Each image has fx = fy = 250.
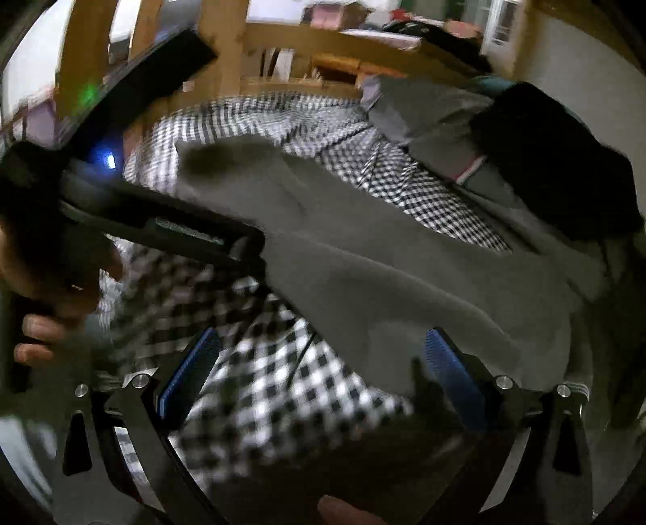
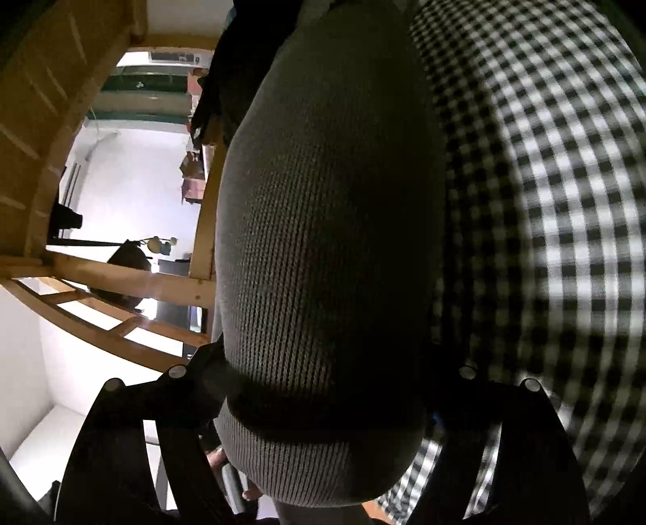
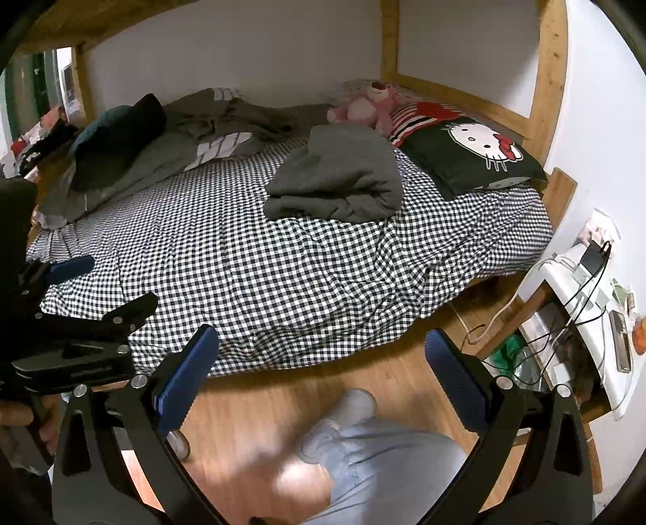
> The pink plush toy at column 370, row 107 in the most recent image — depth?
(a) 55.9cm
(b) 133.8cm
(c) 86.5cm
c
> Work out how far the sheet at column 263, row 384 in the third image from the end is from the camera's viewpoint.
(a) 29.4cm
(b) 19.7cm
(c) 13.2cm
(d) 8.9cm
c
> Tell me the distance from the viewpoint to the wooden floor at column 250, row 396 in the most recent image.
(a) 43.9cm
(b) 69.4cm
b
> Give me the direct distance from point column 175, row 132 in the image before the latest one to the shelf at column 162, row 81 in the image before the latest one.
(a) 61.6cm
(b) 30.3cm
a
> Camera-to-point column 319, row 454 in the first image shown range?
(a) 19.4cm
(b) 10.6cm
b
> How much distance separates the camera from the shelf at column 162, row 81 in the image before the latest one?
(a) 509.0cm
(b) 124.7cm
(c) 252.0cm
b
